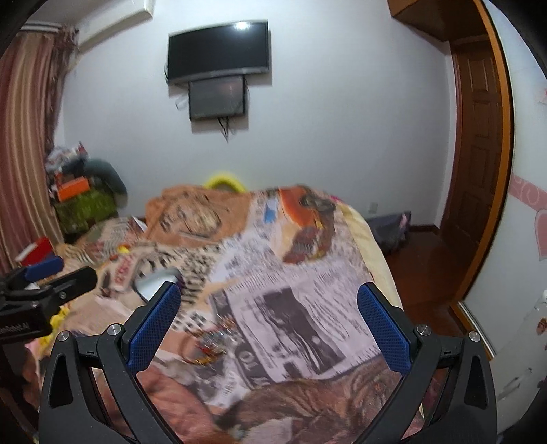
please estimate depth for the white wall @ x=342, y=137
1.39 m.
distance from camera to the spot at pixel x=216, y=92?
1.19 m.
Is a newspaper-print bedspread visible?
Yep.
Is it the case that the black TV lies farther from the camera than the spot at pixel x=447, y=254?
Nope.
